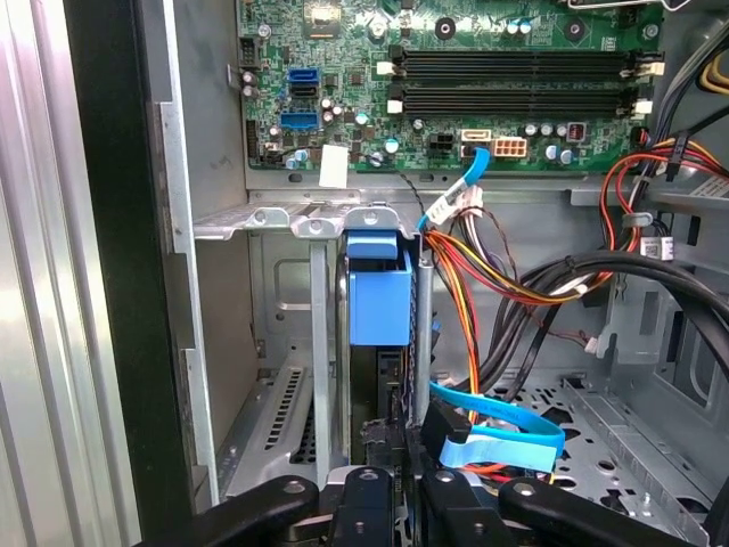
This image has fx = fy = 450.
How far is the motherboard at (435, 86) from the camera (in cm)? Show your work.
Real size ≈ 24.0 cm
Edges: (242, 86), (652, 86)
Size in the image = 652 − 242 = 410 px
Depth = focal length × real size ÷ size in the image = 450 × 24.0 ÷ 410 = 26.3 cm
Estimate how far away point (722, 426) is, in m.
0.218
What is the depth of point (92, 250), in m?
0.320
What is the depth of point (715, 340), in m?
0.200
